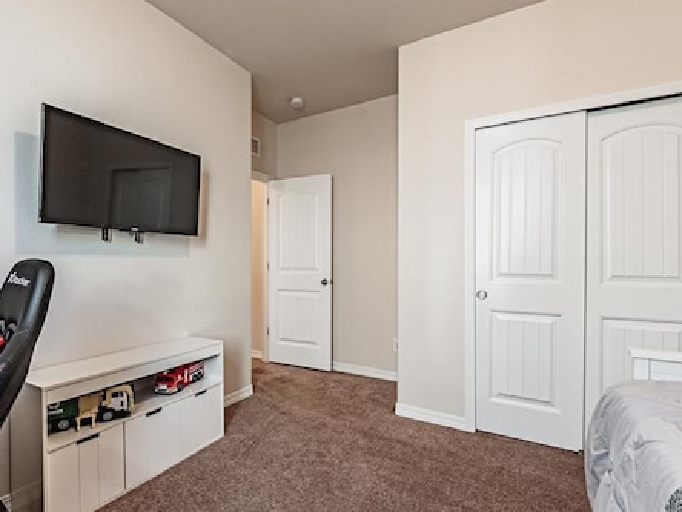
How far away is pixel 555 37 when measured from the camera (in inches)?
100

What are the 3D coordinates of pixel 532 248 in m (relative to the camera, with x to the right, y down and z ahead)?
(1.19, -0.05, 2.65)

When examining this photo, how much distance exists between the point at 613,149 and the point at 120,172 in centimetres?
281

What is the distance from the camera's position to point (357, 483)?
2026mm

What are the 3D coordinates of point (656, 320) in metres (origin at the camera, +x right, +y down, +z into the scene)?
(1.72, 0.36, 2.37)

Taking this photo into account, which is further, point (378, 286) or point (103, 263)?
point (378, 286)

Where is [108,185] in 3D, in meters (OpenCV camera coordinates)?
(-1.24, -0.37, 1.97)

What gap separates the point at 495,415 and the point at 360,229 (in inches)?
81.9

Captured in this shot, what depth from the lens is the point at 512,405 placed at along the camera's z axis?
2.69 metres

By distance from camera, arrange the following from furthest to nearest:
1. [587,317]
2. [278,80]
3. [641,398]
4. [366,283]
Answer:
[366,283] → [278,80] → [587,317] → [641,398]

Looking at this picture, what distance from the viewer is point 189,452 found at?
7.22 ft

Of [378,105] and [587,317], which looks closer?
[587,317]

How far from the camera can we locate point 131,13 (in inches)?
88.5

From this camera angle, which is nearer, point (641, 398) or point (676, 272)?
point (641, 398)

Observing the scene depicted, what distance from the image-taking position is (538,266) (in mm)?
2629

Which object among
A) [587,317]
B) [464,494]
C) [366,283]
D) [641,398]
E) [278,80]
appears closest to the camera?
[641,398]

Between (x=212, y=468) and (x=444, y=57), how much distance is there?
3012 mm

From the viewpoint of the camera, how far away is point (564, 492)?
205 cm

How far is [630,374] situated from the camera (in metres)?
2.42

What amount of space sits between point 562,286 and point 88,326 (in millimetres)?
2758

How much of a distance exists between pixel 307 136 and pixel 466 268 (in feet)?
7.99

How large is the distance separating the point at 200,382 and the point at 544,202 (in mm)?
2430

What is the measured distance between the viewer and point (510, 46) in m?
2.67
